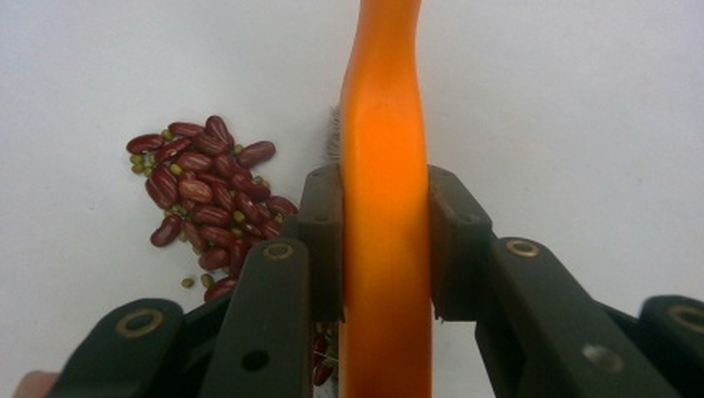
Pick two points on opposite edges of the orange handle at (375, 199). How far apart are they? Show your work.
Actual span ≈ 1.9 cm
Edges: (344, 199), (425, 199)
Span in pixels = 425 − 344 = 81 px
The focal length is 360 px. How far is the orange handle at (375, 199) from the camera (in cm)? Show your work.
Depth = focal length × actual span ÷ span in pixels = 360 × 1.9 ÷ 81 = 8.4 cm
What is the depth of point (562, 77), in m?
0.184
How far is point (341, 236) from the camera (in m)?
0.077
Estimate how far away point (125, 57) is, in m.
0.158
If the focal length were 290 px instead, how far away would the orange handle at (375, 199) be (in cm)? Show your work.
Depth = focal length × actual span ÷ span in pixels = 290 × 1.9 ÷ 81 = 6.8 cm
